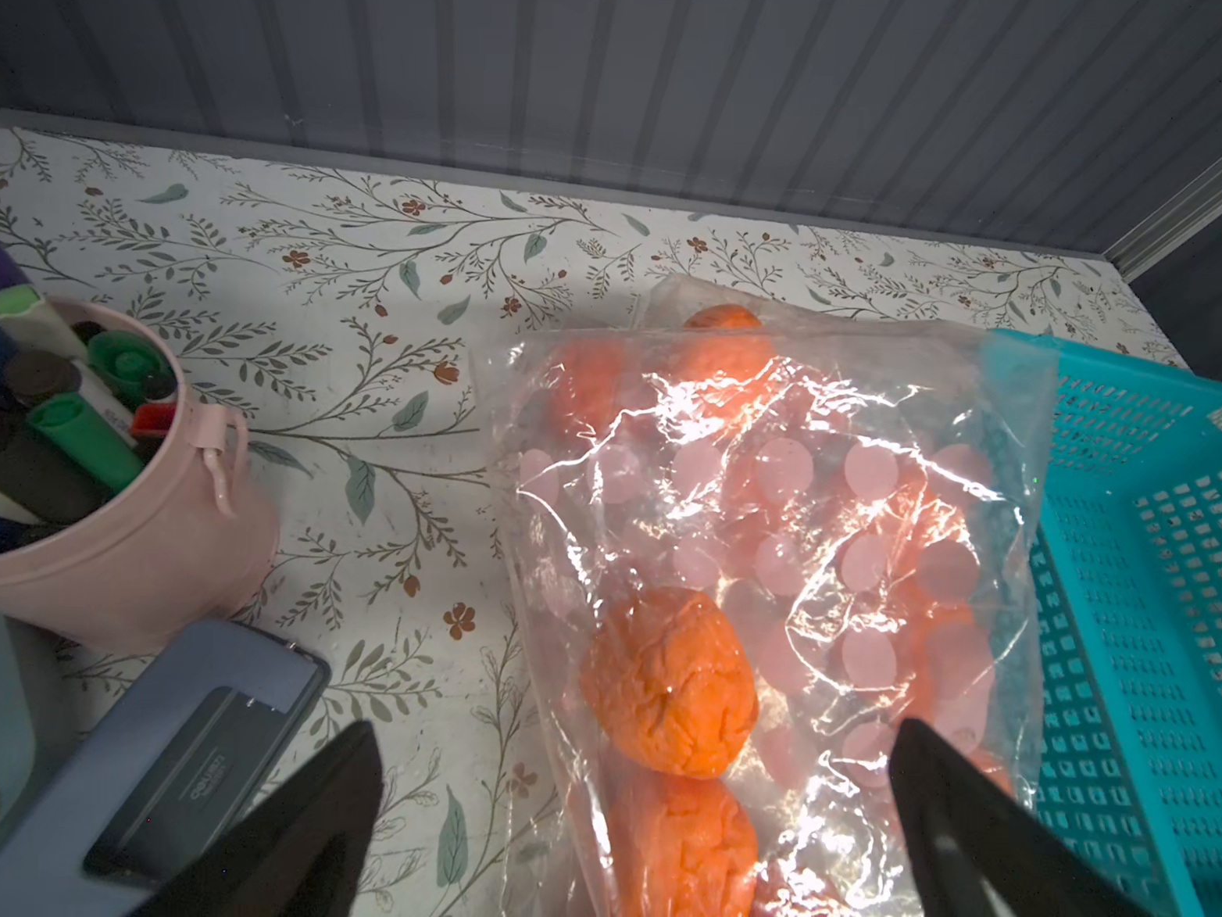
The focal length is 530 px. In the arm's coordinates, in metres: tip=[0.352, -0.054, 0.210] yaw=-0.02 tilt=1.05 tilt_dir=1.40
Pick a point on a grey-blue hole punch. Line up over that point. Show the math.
Grey-blue hole punch: at (151, 758)
Spot straight below the gripper: (530, 781)
Error right in the image ≈ -0.141 m
Error up in the image ≈ 0.004 m
Image right, in the arm's axes = (cos(yaw), sin(yaw)) = (cos(-0.02), sin(-0.02)) = (1.000, -0.020)
Image up, in the arm's axes = (-sin(yaw), cos(yaw)) = (0.020, 1.000)
Move = error right * image right + error up * image up = -0.141 * (1.000, -0.020) + 0.004 * (0.020, 1.000) = (-0.141, 0.007) m
New position = tip + move = (0.352, -0.054) + (-0.141, 0.007) = (0.211, -0.047) m
Distance to move = sqrt((-0.141)^2 + 0.007^2) = 0.141 m
Lined up to begin with (within 0.02 m)? 0.141 >= 0.02, so no
